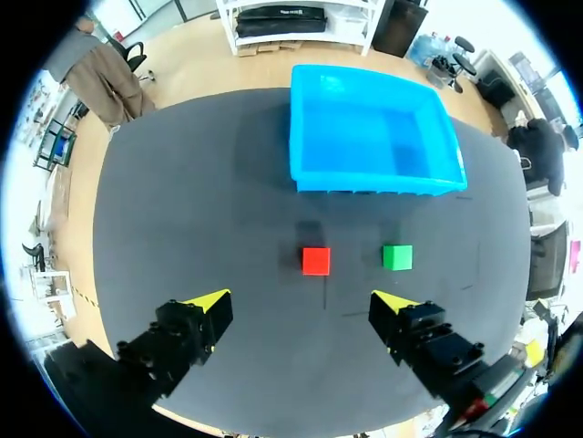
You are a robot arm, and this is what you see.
Operator: Find the distance between the point at 226,135 and the point at 309,337.
A) 199.3 cm B) 30.9 cm C) 107.0 cm D) 57.5 cm
Robot: B
Operator: If you measured from the camera, would the point at 242,106 or the point at 287,311 be closer?
A) the point at 287,311 B) the point at 242,106
Robot: A
Operator: Quick one: depth of the point at 362,213?
A) 23.9 cm B) 103.3 cm C) 49.7 cm D) 214.6 cm
Robot: A
Operator: How far into the scene is the point at 288,167, counting from the camera?
A) 24.6 cm B) 40.0 cm C) 65.0 cm
Robot: A
